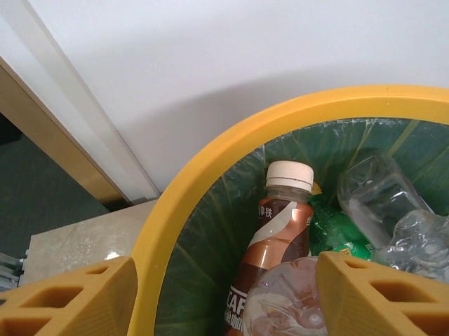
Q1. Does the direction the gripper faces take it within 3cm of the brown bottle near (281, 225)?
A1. No.

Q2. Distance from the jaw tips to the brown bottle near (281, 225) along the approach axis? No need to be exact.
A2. 7cm more.

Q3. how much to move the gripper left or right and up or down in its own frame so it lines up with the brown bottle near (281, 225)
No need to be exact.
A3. Move the gripper 4cm to the right and 4cm down.

